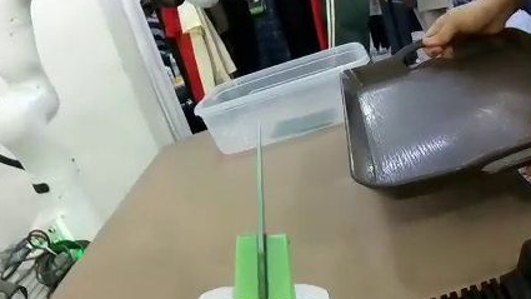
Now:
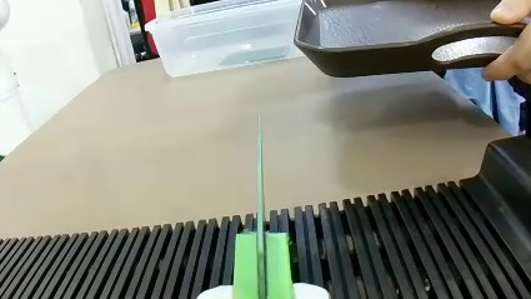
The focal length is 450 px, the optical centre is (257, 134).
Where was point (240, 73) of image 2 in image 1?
[291, 146]
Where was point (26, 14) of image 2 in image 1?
[71, 85]
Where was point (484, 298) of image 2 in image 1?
out of view
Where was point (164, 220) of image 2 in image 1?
out of view
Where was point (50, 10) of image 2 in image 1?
[94, 79]
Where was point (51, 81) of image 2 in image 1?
[105, 148]
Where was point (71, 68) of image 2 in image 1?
[123, 132]
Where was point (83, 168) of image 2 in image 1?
[158, 270]
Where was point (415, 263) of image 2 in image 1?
out of view
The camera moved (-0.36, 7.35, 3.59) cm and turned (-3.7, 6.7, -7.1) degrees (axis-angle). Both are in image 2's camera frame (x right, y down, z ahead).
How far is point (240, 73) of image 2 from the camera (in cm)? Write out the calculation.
Same point in image 1: (291, 146)
Lens distortion: small
Without the rotation = (291, 146) rotated by (3.7, -6.7, 7.1) degrees = (238, 118)
Parallax in y = 118 − 73 = 45 px
Pixels from centre = 118 − 134 = -16 px
Depth = (focal length × move down − pixels from centre × move ahead) ÷ parallax = (450 × 7.35 − (-16) × 3.59) ÷ 45 = (3307.5 − (-57.44)) ÷ 45 = 3364.94 ÷ 45 = 74.8 cm
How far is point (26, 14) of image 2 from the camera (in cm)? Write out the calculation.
Same point in image 1: (71, 85)
Lens distortion: too large to triangulate
Estimated depth ≈ 184.0 cm
